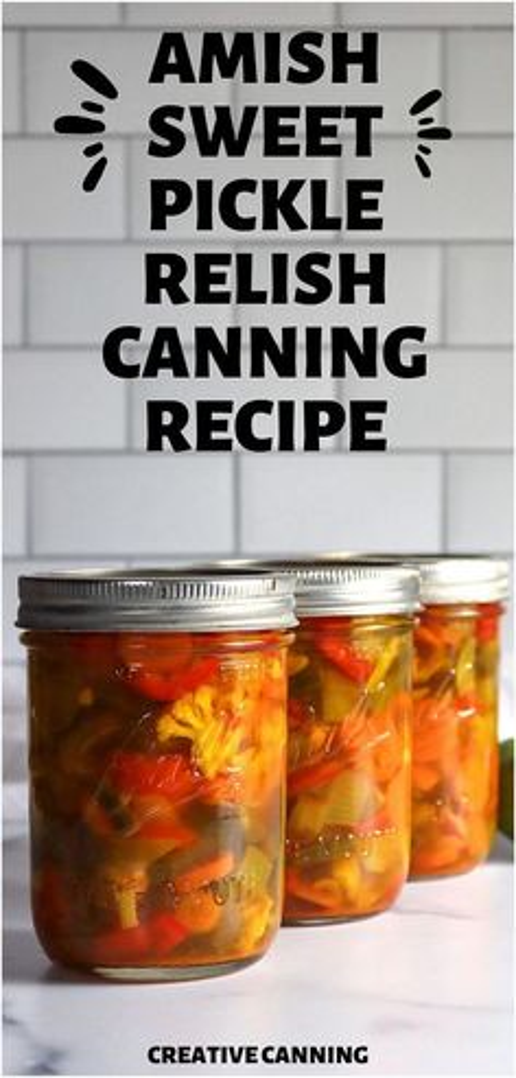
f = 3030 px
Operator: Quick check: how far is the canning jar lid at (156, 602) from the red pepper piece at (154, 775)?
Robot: about 5.6 cm
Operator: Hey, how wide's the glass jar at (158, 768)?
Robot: about 8.1 cm
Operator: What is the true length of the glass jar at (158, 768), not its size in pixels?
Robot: about 13.0 cm
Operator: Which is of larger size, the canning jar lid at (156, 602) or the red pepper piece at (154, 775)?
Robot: the canning jar lid
